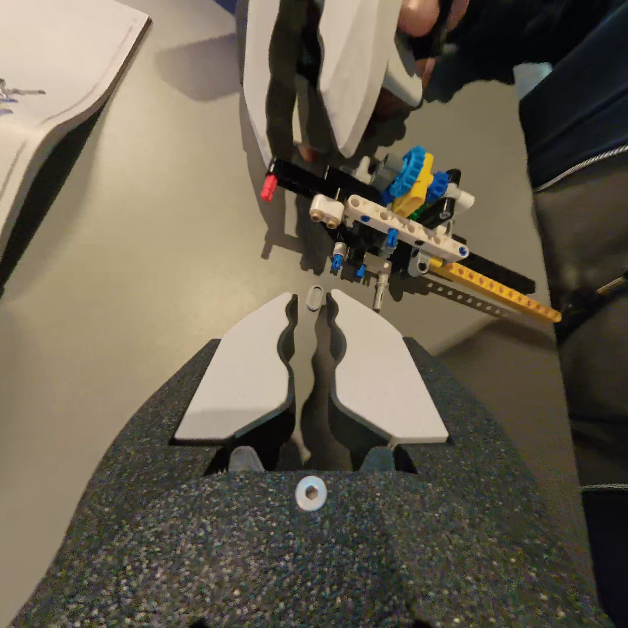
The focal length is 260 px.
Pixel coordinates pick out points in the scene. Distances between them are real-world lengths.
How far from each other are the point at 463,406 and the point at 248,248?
129 mm

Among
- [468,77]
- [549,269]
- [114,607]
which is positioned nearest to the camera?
[114,607]

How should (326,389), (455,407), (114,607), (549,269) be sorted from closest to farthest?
(114,607)
(455,407)
(326,389)
(549,269)

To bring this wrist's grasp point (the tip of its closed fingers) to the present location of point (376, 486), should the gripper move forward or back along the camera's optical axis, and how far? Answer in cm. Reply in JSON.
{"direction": "back", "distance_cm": 9.3}

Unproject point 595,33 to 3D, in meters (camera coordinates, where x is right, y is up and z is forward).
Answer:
(0.199, 0.198, 0.186)

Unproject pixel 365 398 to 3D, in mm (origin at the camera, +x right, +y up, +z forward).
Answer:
(14, -23, 73)

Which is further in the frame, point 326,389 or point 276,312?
point 326,389

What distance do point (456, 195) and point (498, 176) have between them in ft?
0.478

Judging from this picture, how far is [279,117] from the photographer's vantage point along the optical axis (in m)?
0.121

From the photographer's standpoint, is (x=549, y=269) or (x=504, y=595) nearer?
(x=504, y=595)

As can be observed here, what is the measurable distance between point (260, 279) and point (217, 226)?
0.128ft

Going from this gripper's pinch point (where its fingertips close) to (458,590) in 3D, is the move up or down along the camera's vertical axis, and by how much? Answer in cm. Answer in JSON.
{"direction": "down", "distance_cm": 5.1}

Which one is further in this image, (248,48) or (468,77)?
(468,77)

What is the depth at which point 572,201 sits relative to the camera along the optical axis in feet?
0.665

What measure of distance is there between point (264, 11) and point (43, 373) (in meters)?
0.190

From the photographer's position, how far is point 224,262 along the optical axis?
14.7cm

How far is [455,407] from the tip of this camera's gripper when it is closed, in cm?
9.0

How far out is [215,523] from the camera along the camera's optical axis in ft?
0.150

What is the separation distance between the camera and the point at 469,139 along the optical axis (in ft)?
0.732

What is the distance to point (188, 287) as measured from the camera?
13.9 cm

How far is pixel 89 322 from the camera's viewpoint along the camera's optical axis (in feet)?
0.408

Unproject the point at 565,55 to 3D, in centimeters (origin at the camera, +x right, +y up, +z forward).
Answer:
(21.6, 22.2, 22.7)

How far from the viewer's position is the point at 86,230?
5.23 inches

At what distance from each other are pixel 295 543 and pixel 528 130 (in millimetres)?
349

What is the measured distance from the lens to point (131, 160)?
14.7cm

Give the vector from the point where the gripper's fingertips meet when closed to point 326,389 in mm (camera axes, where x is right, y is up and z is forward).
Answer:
(8, -51, 1)

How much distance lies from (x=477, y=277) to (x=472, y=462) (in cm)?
13.3
